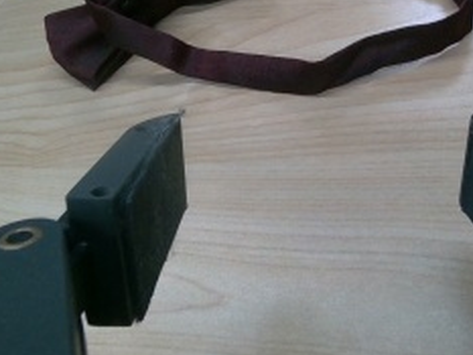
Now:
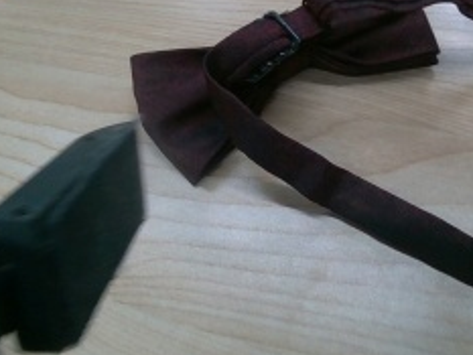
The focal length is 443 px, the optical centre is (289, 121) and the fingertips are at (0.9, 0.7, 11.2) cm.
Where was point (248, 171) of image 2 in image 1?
[133, 72]
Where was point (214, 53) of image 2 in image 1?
out of view
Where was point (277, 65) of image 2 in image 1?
out of view
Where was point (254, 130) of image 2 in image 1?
[120, 27]
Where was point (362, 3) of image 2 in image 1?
out of view
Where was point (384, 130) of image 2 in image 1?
[230, 27]
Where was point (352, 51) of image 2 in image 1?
out of view
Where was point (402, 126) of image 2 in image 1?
[243, 21]
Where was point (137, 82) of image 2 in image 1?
[49, 32]
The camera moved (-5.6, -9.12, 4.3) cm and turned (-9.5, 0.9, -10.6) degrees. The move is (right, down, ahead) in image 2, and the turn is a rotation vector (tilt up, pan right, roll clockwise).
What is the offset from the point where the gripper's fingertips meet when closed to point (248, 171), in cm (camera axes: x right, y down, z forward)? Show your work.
In image 1: (133, 72)
Lens distortion: small
Without the rotation = (133, 72) rotated by (9.5, -0.9, 10.6) degrees = (138, -35)
Shift in y = -35 - 171 = -206 px
Pixels from centre = -35 - 121 = -156 px
Depth = (focal length × move down - pixels from centre × move ahead) / shift = (443 × (-9.12) - (-156) × 4.3) / (-206) = (-4040.16 - (-670.8)) / (-206) = -3369.36 / (-206) = 16.4 cm
Right of the camera = (x - centre x) × depth / focal length = (248 - 289) × 16.4 / 443 = -1.5 cm
Down from the camera = (y - centre y) × depth / focal length = (171 - 121) × 16.4 / 443 = 1.9 cm
Offset = (right, down, depth) - fingertips = (-1.5, 1.9, 16.4) - (0.9, 0.7, 11.2) = (-2.4, 1.2, 5.2) cm
Between the fingers? no
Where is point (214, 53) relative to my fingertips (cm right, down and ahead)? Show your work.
In image 1: out of view, so can't triangulate
Estimated depth ≈ 15.9 cm
Right of the camera = (x - centre x) × depth / focal length = (214 - 289) × 15.9 / 443 = -2.7 cm
Down from the camera = (y - centre y) × depth / focal length = (53 - 121) × 15.9 / 443 = -2.4 cm
Offset = (right, down, depth) - fingertips = (-2.7, -2.4, 15.9) - (0.9, 0.7, 11.2) = (-3.6, -3.1, 4.7) cm
Between the fingers? no
